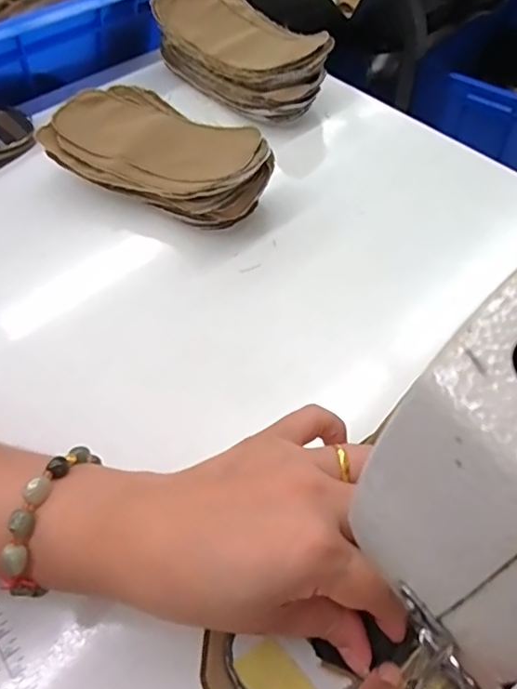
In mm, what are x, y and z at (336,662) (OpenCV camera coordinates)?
(36, 148, 244)

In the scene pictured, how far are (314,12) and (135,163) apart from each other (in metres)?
1.240

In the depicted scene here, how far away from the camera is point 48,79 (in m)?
0.561

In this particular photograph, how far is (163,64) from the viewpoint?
574 millimetres

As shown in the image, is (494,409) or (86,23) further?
(86,23)

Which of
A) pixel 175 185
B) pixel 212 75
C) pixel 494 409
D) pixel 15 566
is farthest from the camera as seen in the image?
pixel 212 75

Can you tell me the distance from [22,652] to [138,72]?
21.66 inches

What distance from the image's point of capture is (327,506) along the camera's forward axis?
207mm

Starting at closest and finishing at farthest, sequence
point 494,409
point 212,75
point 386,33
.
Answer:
point 494,409
point 212,75
point 386,33

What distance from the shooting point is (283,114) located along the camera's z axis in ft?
1.595

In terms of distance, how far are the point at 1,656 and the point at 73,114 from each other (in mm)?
408

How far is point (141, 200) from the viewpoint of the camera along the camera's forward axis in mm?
424

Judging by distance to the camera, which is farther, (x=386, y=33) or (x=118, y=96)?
(x=386, y=33)

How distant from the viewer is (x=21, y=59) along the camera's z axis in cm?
51.5

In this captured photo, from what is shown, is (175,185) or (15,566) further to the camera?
(175,185)

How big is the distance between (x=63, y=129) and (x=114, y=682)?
1.341ft

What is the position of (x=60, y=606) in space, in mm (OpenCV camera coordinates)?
(-101, 134, 269)

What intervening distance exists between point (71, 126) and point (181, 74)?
0.542 feet

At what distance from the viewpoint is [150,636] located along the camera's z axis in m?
0.261

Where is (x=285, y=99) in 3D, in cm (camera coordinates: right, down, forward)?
(2.5, -22.8, 47.8)

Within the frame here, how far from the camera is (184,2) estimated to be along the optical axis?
0.527 metres

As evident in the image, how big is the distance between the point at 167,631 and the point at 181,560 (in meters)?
0.071

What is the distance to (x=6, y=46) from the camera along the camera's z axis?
492 millimetres
